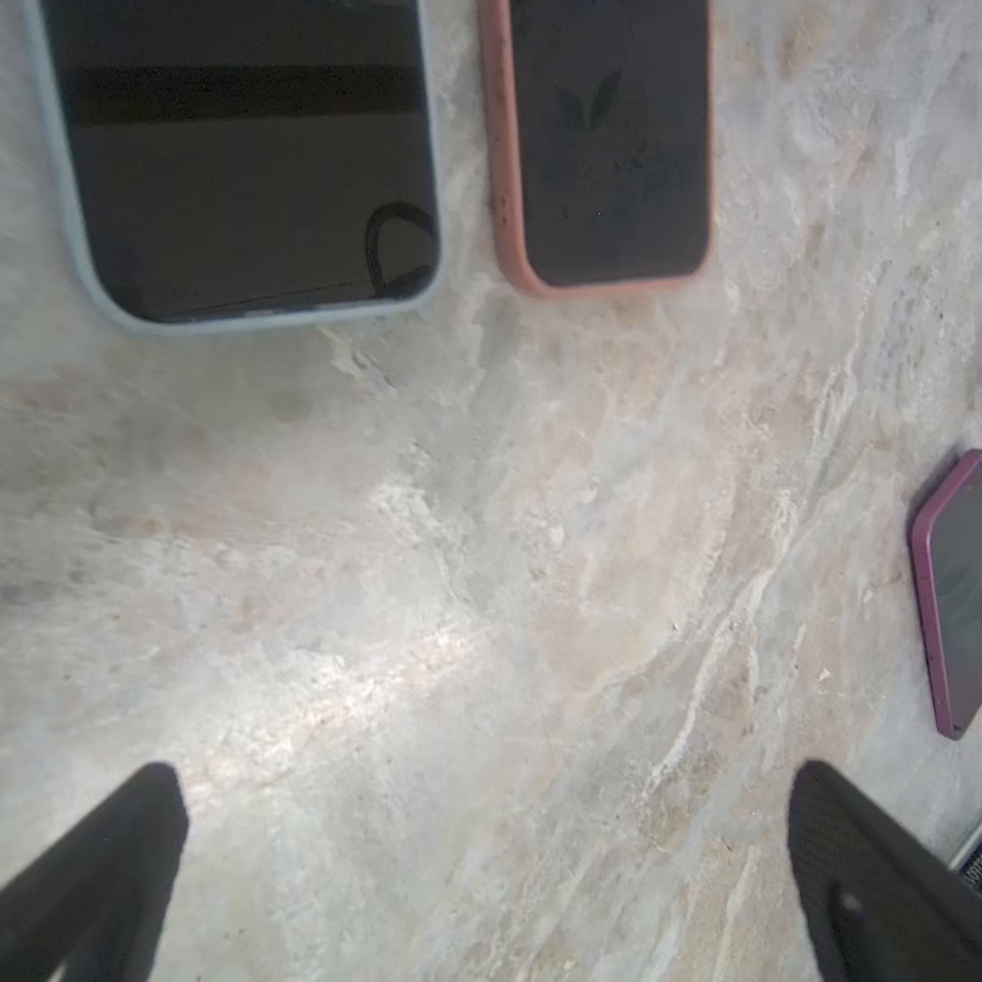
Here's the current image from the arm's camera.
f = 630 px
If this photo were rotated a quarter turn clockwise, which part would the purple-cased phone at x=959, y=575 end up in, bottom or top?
Bottom
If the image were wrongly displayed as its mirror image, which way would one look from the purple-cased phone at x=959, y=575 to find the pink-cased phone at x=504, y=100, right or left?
Right
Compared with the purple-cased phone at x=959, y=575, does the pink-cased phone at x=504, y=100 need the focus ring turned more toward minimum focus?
Yes
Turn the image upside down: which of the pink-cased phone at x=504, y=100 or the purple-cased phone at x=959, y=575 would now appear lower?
The pink-cased phone
